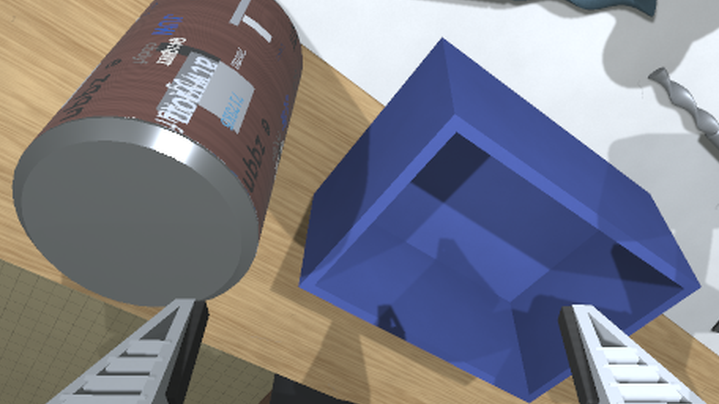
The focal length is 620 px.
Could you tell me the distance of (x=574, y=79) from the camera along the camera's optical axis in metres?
0.270

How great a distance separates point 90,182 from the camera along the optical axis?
162mm

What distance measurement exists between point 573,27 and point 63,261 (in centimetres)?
20.8

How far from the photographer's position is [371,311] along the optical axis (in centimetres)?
26.8

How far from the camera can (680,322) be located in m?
0.357

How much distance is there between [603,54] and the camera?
26.3 centimetres

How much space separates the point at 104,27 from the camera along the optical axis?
267 millimetres

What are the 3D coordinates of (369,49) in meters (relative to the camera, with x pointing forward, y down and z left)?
(0.267, -0.064, -0.005)

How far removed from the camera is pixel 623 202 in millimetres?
263

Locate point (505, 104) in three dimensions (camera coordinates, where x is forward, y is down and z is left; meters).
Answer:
(0.252, -0.039, -0.059)

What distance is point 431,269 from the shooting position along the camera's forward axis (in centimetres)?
32.1
